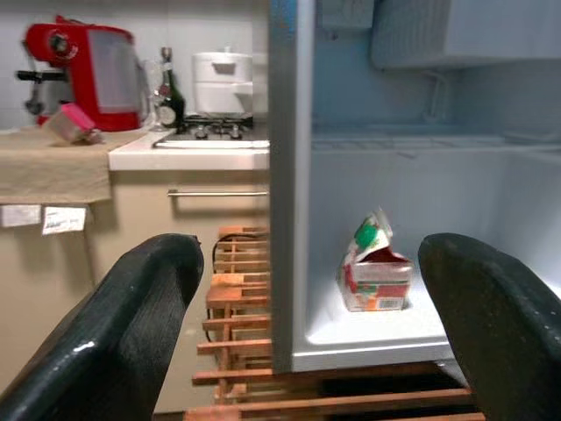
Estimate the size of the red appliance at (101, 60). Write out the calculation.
Physical span ≈ 22.8 cm
Edge pixels: (72, 88), (131, 33)
Apparent span = √((131 - 72)² + (88 - 33)²) = 81 px
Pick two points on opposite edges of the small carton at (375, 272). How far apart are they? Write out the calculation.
Physical span ≈ 11.7 cm
Edge pixels: (375, 213), (375, 310)
Apparent span = 310 - 213 = 97 px
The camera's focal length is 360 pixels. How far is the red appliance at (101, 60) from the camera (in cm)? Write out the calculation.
Distance = focal length × physical span / apparent span = 360 × 22.8 / 81 = 101.3 cm
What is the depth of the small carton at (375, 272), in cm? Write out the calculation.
Distance = focal length × physical span / apparent span = 360 × 11.7 / 97 = 43.4 cm
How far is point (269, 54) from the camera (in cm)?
28.3
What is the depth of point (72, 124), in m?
0.736
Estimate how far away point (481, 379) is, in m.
0.075
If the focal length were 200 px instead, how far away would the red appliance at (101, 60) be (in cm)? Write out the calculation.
Distance = focal length × physical span / apparent span = 200 × 22.8 / 81 = 56.3 cm
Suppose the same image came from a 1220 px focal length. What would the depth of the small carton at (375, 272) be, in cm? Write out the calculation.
Distance = focal length × physical span / apparent span = 1220 × 11.7 / 97 = 147.2 cm
